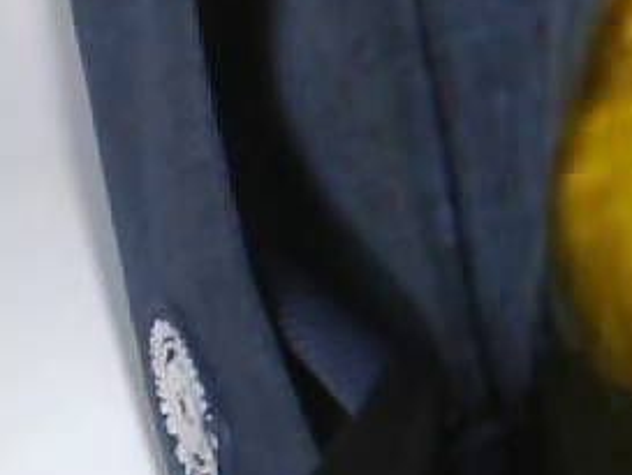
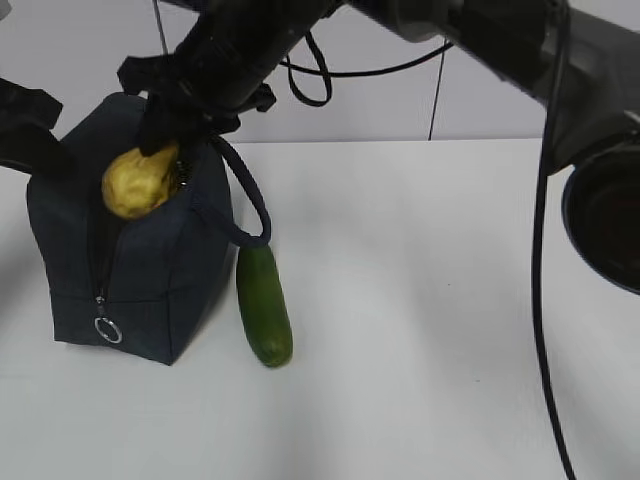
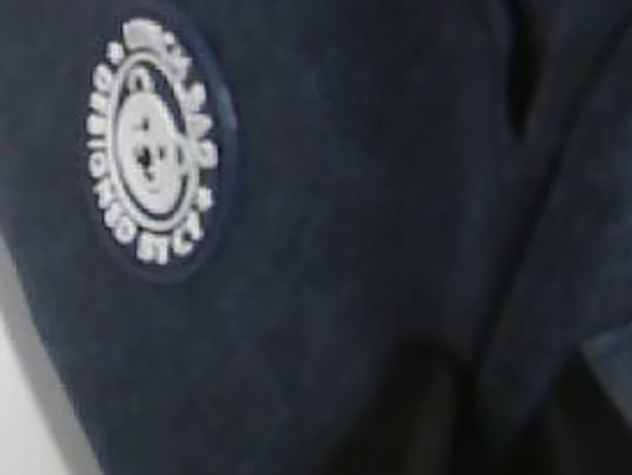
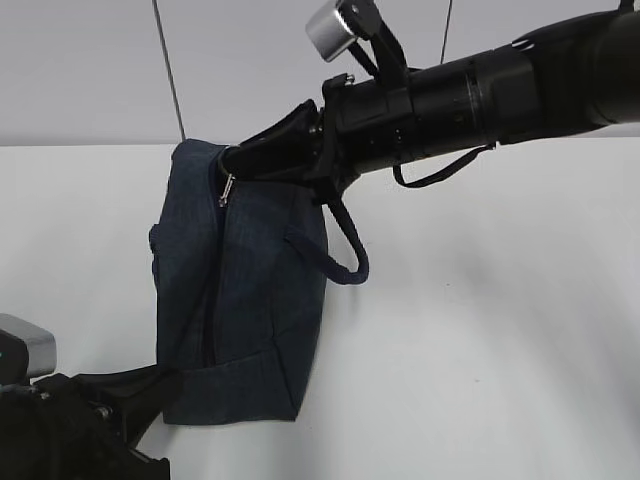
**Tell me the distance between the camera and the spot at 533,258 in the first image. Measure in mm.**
106

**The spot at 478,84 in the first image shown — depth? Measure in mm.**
104

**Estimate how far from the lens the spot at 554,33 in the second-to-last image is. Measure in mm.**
91

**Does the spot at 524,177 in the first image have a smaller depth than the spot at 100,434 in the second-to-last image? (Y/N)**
Y

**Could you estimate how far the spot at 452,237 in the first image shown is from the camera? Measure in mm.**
105

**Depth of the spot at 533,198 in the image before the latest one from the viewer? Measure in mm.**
96

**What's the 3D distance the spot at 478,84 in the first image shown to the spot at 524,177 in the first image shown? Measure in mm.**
10

